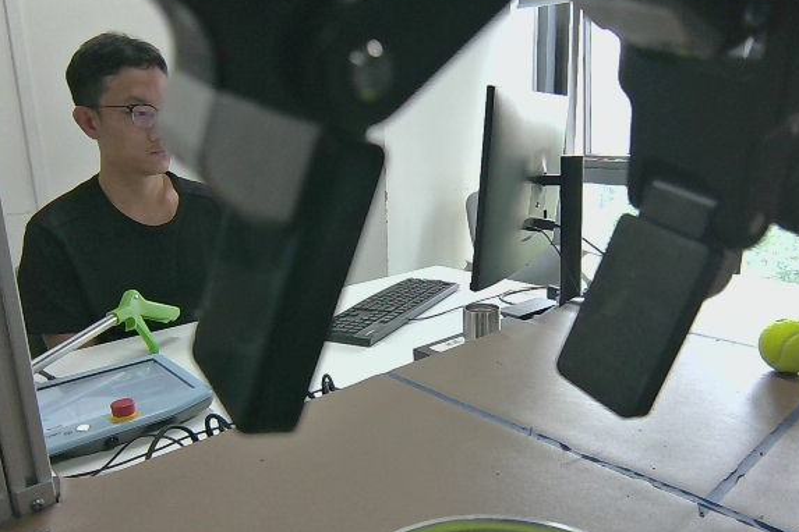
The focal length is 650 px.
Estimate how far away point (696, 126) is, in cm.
13.3
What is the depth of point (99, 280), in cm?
125.2
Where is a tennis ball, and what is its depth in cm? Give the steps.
Location: (789, 346)
Edges: (789, 319), (789, 372)
Apparent size = 372 − 319 = 53 px
Real size ≈ 6.2 cm
Distance from the camera = focal length × real size ÷ apparent size = 650 × 6.2 ÷ 53 = 76.0 cm
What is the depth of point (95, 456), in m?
0.79
